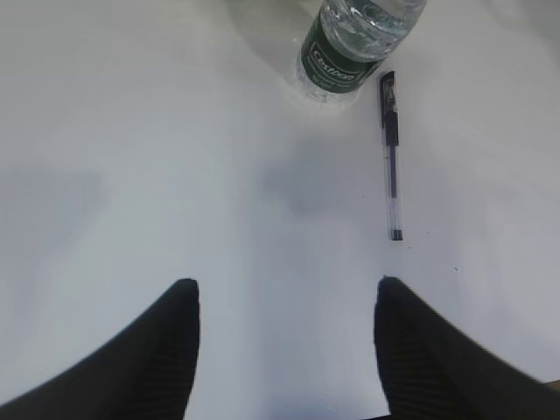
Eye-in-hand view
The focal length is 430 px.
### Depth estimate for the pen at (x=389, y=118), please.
15.1 in

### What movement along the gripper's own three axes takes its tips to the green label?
Right by 1.6 in, up by 1.6 in, forward by 9.1 in

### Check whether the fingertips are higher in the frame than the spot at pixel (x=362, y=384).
Yes

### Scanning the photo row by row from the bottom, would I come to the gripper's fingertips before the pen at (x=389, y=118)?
Yes

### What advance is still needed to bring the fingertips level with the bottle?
7.9 in

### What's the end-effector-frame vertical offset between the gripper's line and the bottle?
Up by 2.7 in

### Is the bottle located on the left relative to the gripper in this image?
No

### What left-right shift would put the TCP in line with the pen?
Right by 3.7 in

